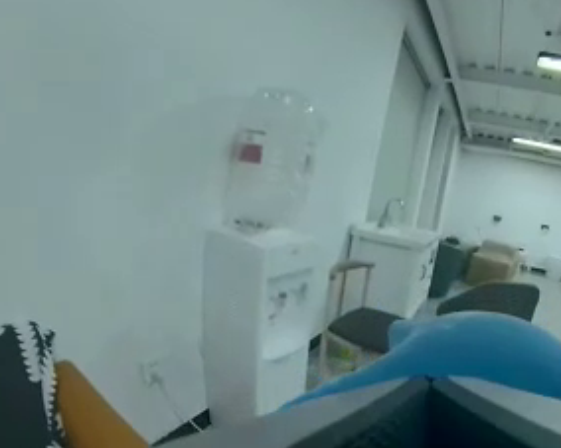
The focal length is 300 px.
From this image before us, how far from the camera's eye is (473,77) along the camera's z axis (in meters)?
2.90

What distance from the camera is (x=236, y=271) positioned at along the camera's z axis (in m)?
0.99

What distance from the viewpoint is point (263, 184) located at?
3.228 feet

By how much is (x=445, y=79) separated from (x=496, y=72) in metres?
0.66

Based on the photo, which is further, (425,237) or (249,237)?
(425,237)

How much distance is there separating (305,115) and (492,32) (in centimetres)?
262.9

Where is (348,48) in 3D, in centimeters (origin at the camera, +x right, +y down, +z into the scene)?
(28.9, -93.2, 145.3)

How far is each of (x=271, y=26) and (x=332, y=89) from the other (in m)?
0.51

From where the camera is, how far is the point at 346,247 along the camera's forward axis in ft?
6.43

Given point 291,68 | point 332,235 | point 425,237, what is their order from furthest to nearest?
1. point 425,237
2. point 332,235
3. point 291,68

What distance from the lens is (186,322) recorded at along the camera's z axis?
3.536 feet

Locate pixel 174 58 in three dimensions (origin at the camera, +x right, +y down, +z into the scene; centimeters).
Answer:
(-32.5, -45.0, 84.5)

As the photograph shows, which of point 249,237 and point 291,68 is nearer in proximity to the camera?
point 249,237

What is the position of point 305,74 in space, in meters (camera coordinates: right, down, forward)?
(0.069, -0.650, 1.271)

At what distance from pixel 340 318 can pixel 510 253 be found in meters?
3.45

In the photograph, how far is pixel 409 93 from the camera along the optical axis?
9.304 ft

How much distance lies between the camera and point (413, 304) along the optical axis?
6.352ft

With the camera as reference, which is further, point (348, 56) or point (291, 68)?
point (348, 56)

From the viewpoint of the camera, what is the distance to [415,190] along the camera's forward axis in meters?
3.31

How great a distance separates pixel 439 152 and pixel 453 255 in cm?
199.3

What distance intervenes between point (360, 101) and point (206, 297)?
4.388 feet

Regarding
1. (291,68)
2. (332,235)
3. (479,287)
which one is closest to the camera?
(479,287)

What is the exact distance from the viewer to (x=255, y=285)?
938mm
